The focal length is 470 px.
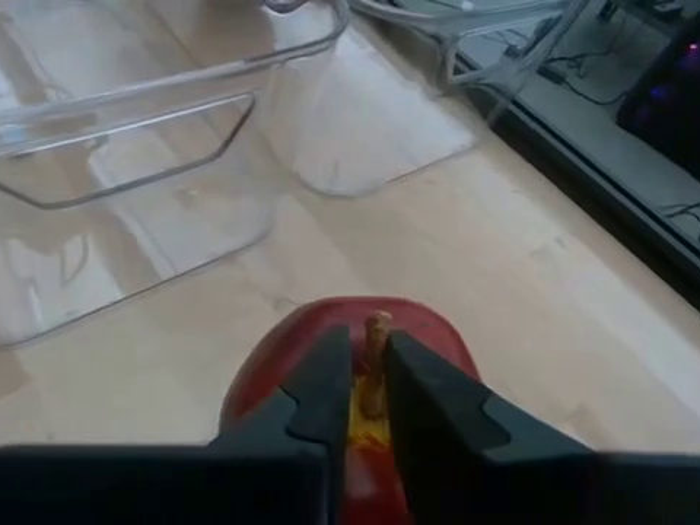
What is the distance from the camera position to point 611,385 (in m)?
0.232

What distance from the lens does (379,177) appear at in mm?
275

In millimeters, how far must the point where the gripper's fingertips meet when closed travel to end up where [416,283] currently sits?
131

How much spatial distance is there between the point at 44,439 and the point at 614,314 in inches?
10.60

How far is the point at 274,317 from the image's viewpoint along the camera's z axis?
207mm

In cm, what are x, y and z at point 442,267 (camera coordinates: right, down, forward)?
(4.7, 0.3, 24.7)

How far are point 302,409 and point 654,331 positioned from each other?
25.5 cm

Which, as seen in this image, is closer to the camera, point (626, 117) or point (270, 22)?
point (270, 22)

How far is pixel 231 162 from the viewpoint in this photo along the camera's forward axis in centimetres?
25.4

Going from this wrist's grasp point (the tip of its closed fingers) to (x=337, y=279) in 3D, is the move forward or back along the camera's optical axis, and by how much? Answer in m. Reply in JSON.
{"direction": "forward", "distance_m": 0.118}

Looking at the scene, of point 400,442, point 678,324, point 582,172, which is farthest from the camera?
point 582,172

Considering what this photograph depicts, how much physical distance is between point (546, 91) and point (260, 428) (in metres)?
2.440

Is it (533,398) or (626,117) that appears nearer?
(533,398)

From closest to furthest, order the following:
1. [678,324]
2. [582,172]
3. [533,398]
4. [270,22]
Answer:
[533,398], [678,324], [582,172], [270,22]

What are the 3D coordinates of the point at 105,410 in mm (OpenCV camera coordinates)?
(-90, 54, 167)

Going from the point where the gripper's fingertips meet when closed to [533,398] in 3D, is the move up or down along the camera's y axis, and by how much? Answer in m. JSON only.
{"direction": "down", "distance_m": 0.042}

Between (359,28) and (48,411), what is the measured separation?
0.333 m

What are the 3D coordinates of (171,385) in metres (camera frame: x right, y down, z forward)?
(-0.069, 0.048, 0.179)

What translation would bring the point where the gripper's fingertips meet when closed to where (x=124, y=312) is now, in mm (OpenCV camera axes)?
(-98, 2, 81)

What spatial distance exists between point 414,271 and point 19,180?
0.642 feet

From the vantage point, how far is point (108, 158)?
23.5 cm

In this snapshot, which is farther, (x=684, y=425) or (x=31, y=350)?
(x=684, y=425)

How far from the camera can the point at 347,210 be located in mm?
254

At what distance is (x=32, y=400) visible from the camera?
0.534 feet

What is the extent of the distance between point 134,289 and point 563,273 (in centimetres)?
22.1

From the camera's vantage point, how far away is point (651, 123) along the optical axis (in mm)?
2095

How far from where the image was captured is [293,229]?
238 mm
